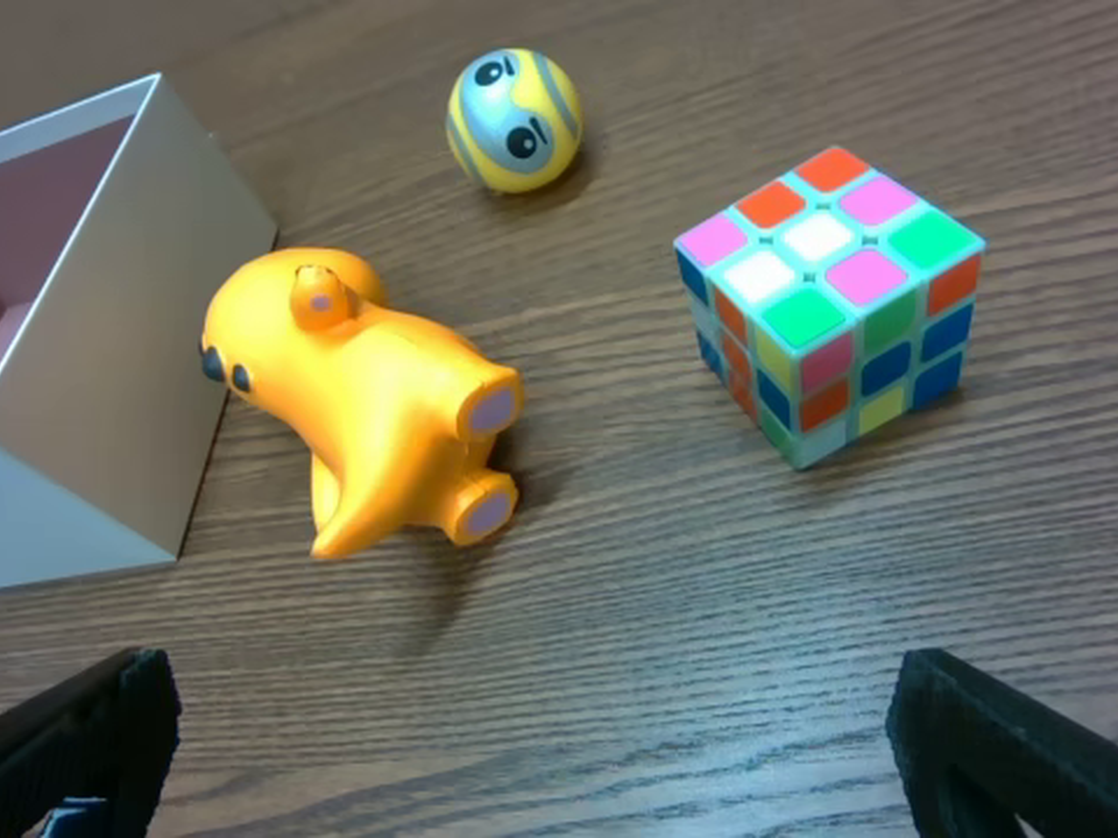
Question: If the robot picked up the colour cube located at (832,266), which horizontal direction would it need to carry it to reach the round yellow toy located at (515,126)?
Answer: left

Question: Left or right: which way does the orange toy located at (380,385) travel to reach the colour cube located at (832,266) in this shot?
Answer: right

Question: Quick check: is the round yellow toy located at (515,126) less than 10 centimetres wide? True or false?
Answer: True

Question: Which is true of the colour cube located at (832,266) compared with the round yellow toy located at (515,126): it is farther from the camera, or it is closer to the camera?
Answer: closer

Question: With the orange toy located at (380,385) as the reference, is the round yellow toy located at (515,126) down or up on screen?
Answer: up

Question: In the image, does the round yellow toy located at (515,126) appear up or down from the colour cube located at (832,266)?
Answer: up

